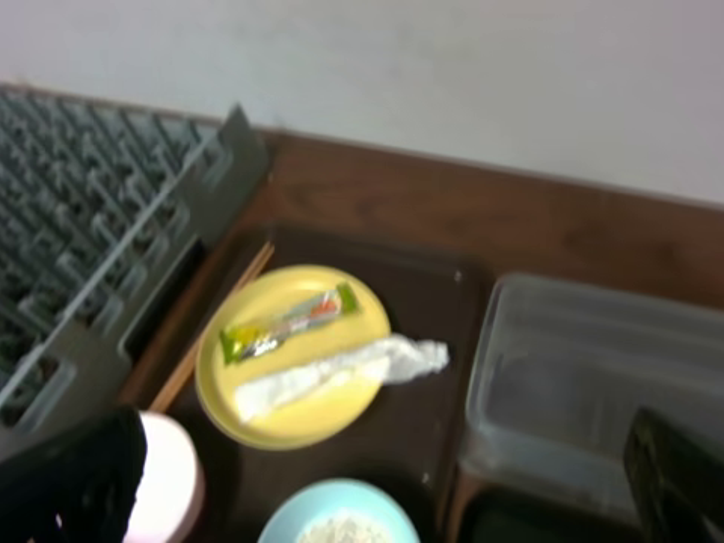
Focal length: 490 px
Input: how much do we shift the wrist sideways to center the fingers on the yellow plate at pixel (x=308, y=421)
Options: right by 64 mm | left by 64 mm
Output: left by 64 mm
Input: Suppose you drive the end effector forward by 90 mm. Would you still come up short of the light blue bowl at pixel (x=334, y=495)?
Options: Yes | No
Output: Yes
Input: Relative to the gripper's current aim, how far over and up or down is the light blue bowl?
Options: right by 36 mm, up by 247 mm | right by 36 mm, down by 247 mm | left by 36 mm, down by 247 mm | left by 36 mm, up by 247 mm
Output: left by 36 mm, down by 247 mm
Input: What is the remaining forward travel for the fingers to reach the yellow plate?
Options: 408 mm | 268 mm | 115 mm | 175 mm
Output: 268 mm
